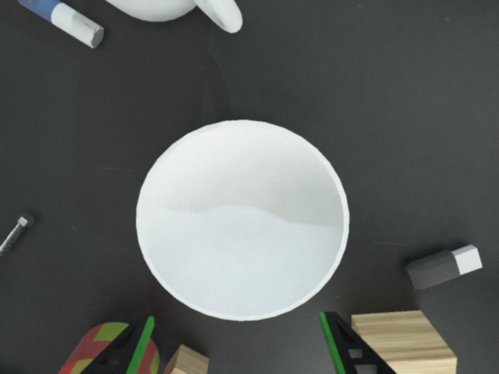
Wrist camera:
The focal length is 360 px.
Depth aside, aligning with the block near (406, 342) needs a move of 4.6 inches right and 3.4 inches down.
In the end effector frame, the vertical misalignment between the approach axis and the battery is 5.0 inches up.
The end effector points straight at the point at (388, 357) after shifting 3.9 inches right and 3.4 inches down.
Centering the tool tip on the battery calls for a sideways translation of 4.1 inches left.
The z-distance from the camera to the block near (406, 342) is 9.9 inches.
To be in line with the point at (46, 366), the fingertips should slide 6.4 inches left.
